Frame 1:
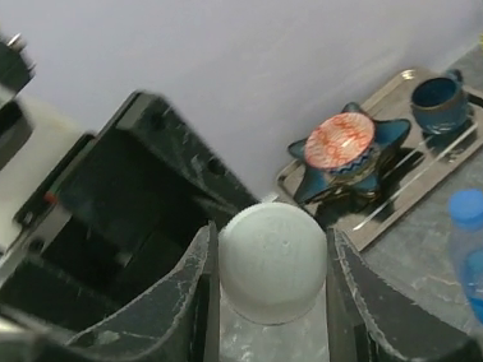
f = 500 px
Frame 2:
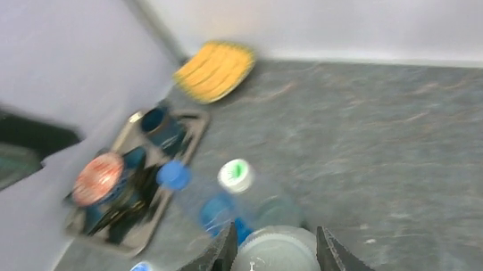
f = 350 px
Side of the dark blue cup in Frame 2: left.
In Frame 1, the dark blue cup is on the right.
